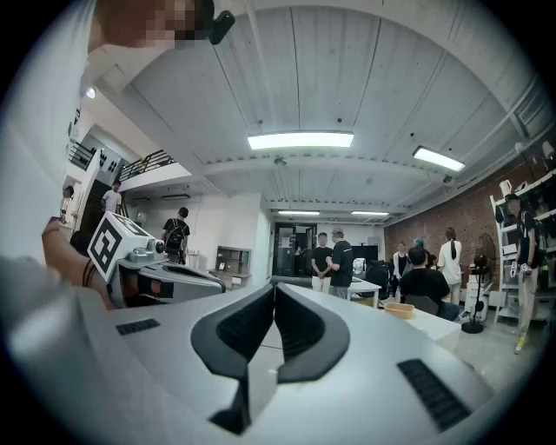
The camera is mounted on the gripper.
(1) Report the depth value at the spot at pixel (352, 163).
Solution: 2.027m.
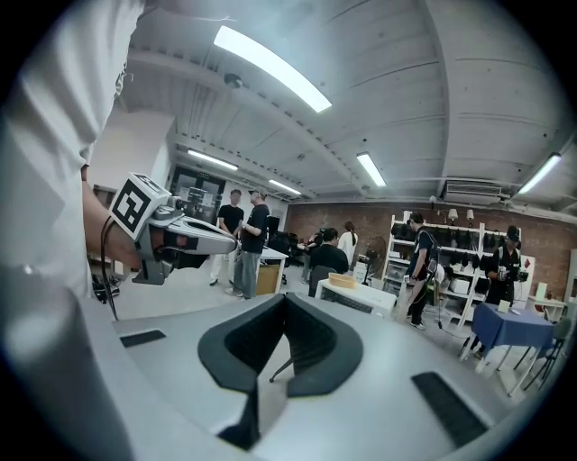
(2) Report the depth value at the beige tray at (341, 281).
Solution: 0.754m.
